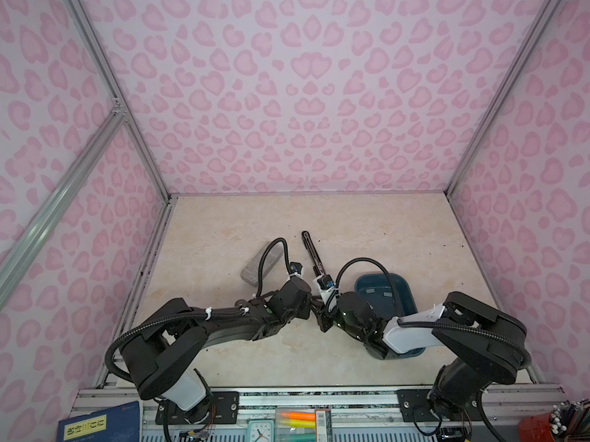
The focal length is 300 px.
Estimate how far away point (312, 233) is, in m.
1.119
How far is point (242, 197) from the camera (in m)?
1.235
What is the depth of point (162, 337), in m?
0.494
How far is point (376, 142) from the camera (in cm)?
109.2
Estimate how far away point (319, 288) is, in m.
0.783
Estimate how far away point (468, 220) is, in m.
1.165
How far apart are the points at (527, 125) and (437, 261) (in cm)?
48.8
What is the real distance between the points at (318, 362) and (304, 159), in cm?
70.6
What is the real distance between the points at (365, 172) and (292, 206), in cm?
32.3
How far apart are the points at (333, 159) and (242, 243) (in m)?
0.469
